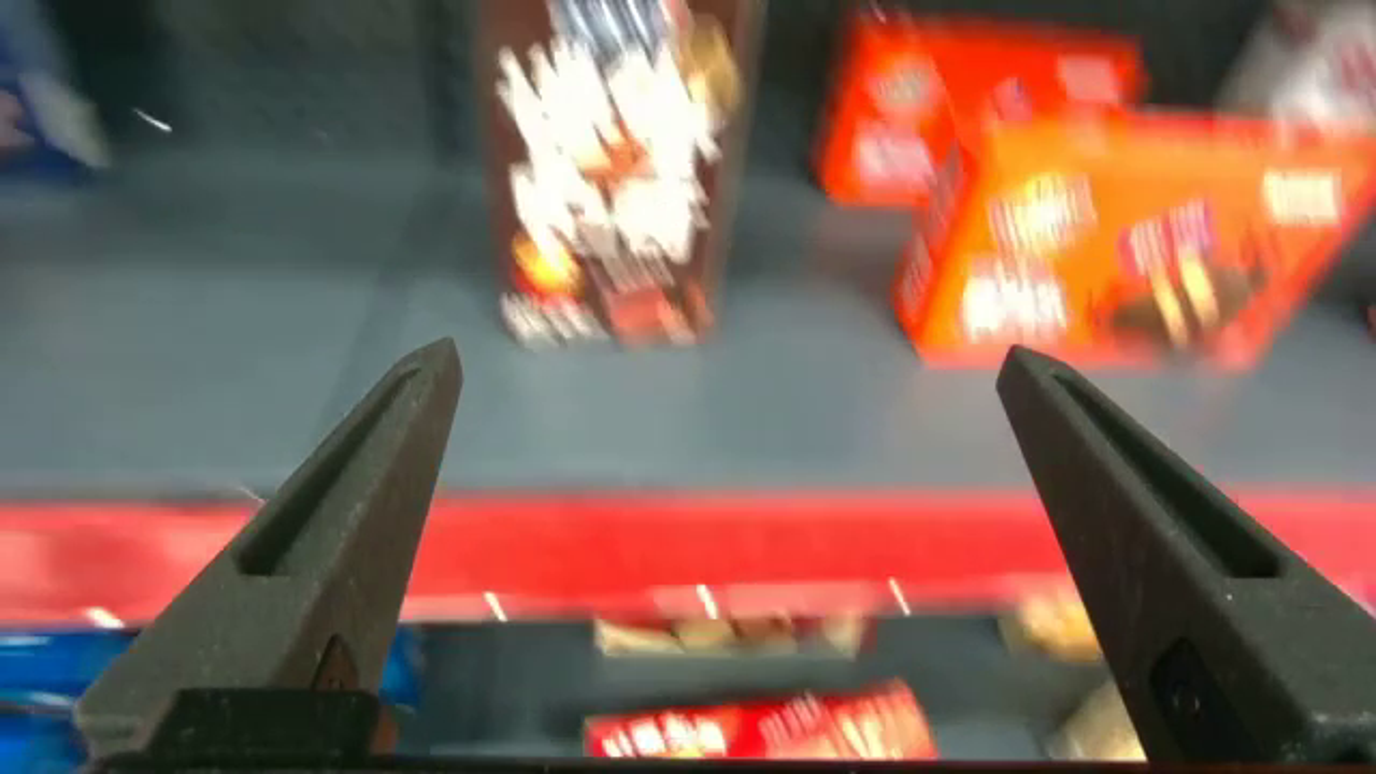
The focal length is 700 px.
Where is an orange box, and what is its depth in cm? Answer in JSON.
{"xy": [1129, 237], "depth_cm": 30.8}
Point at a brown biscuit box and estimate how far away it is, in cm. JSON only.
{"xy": [613, 76], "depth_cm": 26.3}
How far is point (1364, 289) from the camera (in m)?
0.429
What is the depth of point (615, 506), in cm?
25.1
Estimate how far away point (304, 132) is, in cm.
45.5
